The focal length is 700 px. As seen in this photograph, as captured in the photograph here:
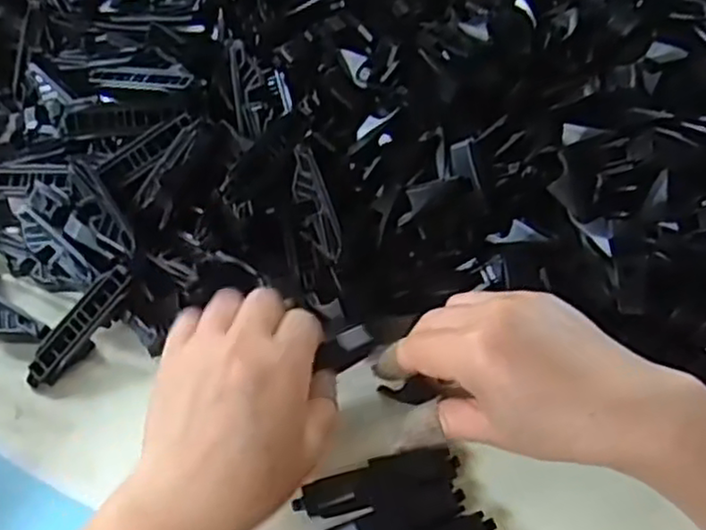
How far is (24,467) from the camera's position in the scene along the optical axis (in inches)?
13.21

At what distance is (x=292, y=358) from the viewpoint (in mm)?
291

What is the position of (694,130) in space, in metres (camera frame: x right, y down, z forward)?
(0.198, -0.075, 0.432)

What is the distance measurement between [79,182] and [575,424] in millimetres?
292

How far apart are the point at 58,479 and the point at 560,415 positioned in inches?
9.41

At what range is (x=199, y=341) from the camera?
0.295 metres

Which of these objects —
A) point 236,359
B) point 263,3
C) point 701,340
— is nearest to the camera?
point 236,359

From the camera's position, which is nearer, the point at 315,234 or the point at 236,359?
the point at 236,359

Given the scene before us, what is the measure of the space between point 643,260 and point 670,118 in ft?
0.324

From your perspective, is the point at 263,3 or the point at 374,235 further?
the point at 263,3

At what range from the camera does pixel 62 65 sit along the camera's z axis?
50.6 centimetres

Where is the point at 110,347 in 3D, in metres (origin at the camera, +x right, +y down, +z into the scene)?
(-0.136, 0.048, 0.388)

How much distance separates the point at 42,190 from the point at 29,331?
9.1 cm

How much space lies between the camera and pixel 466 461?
346mm

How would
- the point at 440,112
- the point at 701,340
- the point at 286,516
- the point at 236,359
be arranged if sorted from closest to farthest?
the point at 236,359 < the point at 286,516 < the point at 701,340 < the point at 440,112

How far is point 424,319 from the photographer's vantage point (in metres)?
0.351

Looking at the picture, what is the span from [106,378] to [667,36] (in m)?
0.403

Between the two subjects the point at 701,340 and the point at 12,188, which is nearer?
the point at 701,340

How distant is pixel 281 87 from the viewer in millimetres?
458

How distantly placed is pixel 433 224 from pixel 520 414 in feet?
0.510

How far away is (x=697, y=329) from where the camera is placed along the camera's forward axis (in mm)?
377

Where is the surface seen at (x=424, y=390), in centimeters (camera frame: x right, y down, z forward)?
(3.6, 6.6, 35.9)

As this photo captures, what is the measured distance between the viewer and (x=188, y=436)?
270 mm
